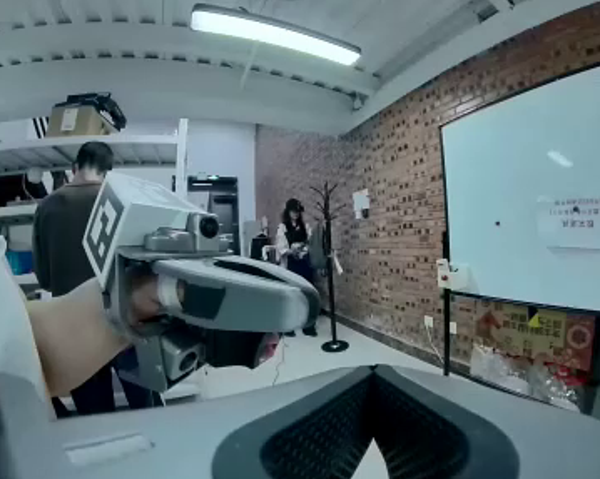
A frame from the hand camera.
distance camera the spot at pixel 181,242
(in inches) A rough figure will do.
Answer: Somewhere near 8 in.
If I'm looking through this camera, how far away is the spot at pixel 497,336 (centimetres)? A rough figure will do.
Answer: Close to 91 cm.
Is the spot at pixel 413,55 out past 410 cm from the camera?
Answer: no
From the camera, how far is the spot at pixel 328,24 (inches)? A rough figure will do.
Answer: I'd say 61 in.
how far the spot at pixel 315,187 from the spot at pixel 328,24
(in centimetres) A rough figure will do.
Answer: It's about 204 cm.
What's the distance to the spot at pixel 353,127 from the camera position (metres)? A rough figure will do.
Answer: Close to 2.44 m.
